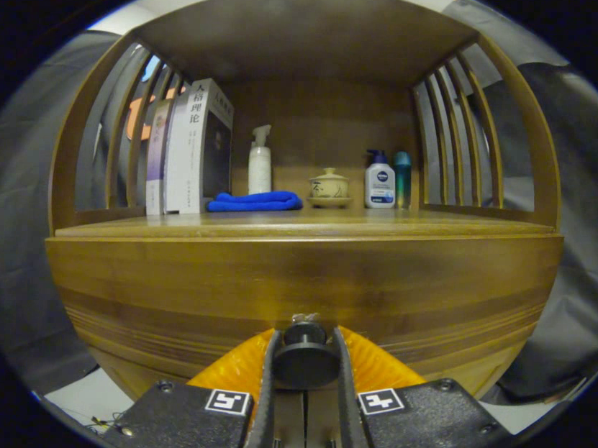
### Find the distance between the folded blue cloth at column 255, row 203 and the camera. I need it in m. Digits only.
0.335

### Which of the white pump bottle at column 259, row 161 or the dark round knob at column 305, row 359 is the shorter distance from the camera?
dark round knob

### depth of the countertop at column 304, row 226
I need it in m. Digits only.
0.135

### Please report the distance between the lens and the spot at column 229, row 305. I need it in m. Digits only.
0.130

